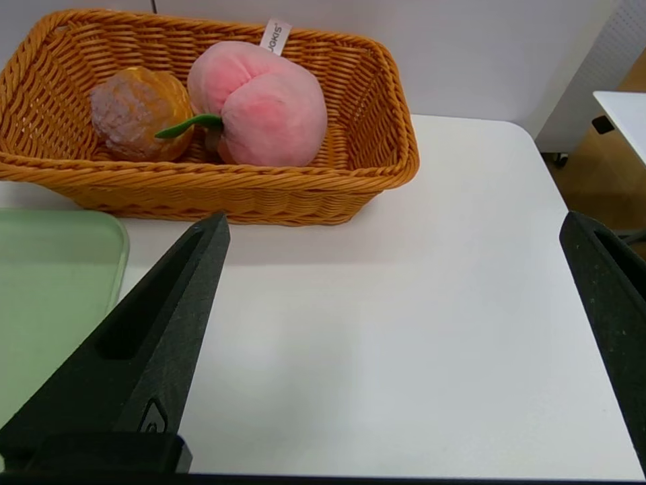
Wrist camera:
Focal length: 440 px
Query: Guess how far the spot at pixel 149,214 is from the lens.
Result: That's 36.9 centimetres.
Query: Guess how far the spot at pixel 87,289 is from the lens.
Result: That's 32.8 centimetres.
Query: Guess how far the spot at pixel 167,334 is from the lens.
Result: That's 8.6 centimetres.
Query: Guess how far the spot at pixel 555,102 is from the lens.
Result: That's 51.5 centimetres.
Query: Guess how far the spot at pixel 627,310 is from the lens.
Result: That's 8.8 centimetres.
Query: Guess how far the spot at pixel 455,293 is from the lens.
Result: That's 35.9 centimetres.
